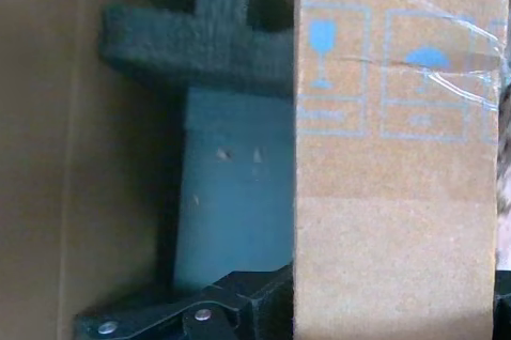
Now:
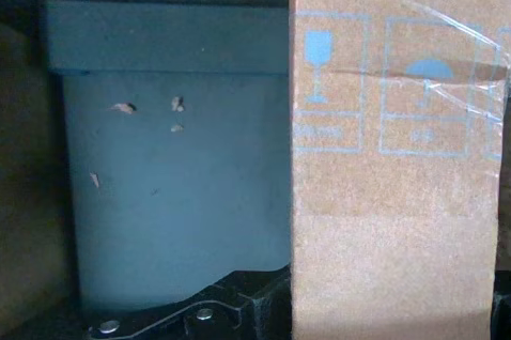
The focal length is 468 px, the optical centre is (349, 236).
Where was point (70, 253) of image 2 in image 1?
[167, 245]
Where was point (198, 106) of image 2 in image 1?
[271, 158]
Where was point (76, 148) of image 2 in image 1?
[187, 175]
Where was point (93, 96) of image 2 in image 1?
[204, 144]
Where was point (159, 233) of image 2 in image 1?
[232, 239]
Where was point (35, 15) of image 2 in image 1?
[179, 92]
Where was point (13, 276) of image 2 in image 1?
[134, 255]
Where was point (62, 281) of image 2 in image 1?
[158, 264]
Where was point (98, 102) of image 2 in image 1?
[207, 148]
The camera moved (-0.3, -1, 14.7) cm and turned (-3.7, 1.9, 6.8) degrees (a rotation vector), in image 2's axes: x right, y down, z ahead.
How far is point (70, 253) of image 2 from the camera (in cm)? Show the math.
Match in image 1: (167, 245)
Lens distortion: small
With the camera's turn undone = (167, 245) rotated by (3.7, -1.9, -6.8) degrees = (150, 237)
Parallax in x = 150 − 70 = 80 px
Pixels from centre = 150 − 349 = -199 px
Depth = (focal length × move right − pixels from centre × move ahead) ÷ parallax = (468 × (-0.3) − (-199) × 14.7) ÷ 80 = (-140.4 − (-2925.3)) ÷ 80 = 2784.9 ÷ 80 = 34.8 cm
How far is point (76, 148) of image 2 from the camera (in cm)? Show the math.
Match in image 1: (187, 175)
Lens distortion: small
With the camera's turn undone = (187, 175) rotated by (3.7, -1.9, -6.8) degrees = (160, 164)
Parallax in x = 160 − 76 = 84 px
Pixels from centre = 160 − 349 = -189 px
Depth = (focal length × move right − pixels from centre × move ahead) ÷ parallax = (468 × (-0.3) − (-189) × 14.7) ÷ 84 = (-140.4 − (-2778.3)) ÷ 84 = 2637.9 ÷ 84 = 31.4 cm
